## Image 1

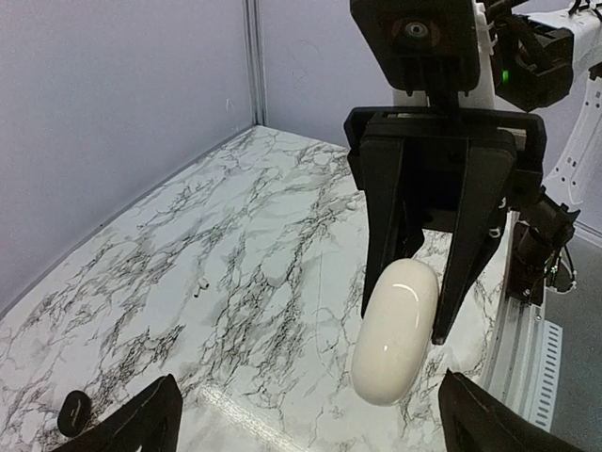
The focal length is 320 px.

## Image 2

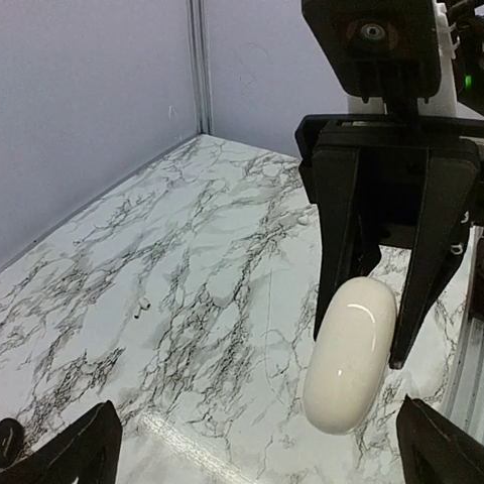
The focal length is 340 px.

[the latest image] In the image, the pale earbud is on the right.
